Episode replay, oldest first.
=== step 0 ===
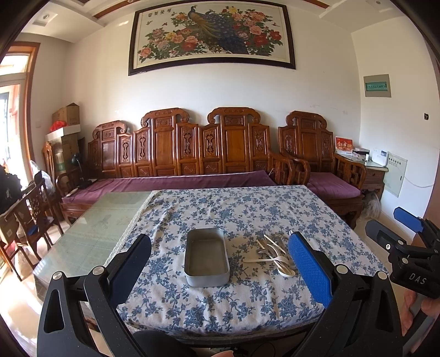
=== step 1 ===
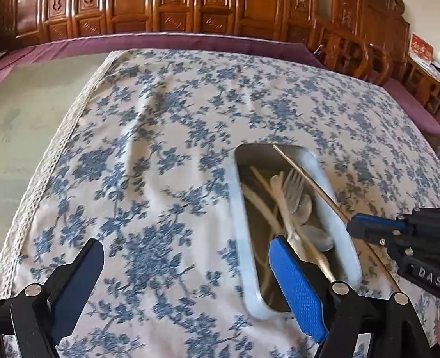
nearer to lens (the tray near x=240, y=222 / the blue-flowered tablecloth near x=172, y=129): tray
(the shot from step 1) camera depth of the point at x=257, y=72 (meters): 0.590
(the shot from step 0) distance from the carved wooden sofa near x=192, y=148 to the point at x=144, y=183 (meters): 0.572
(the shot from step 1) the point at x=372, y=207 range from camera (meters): 0.345
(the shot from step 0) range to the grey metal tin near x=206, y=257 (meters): 0.519
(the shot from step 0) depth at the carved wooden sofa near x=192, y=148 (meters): 1.622
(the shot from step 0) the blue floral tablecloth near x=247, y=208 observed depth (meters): 0.804
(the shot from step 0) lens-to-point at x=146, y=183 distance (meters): 1.465
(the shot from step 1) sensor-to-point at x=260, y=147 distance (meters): 0.319
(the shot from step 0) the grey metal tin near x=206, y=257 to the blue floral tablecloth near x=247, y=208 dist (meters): 0.358
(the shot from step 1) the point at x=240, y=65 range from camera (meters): 0.604
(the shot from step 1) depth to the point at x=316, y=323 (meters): 0.071
